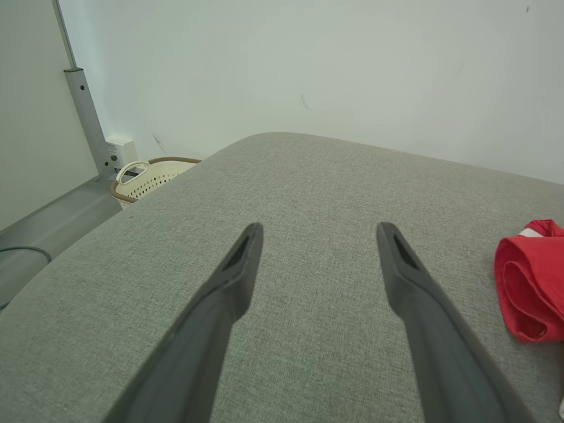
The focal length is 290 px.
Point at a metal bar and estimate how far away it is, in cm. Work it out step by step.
Location: (74, 74)
Opposite edges: (72, 68), (107, 177)
Size in pixels = √((107 − 72)² + (177 − 68)²) = 114 px
Physical size ≈ 29.4 cm
Depth = focal length × physical size ÷ size in pixels = 290 × 29.4 ÷ 114 = 74.8 cm
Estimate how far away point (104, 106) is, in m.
0.799
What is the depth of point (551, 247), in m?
0.204
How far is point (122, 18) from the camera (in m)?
0.665
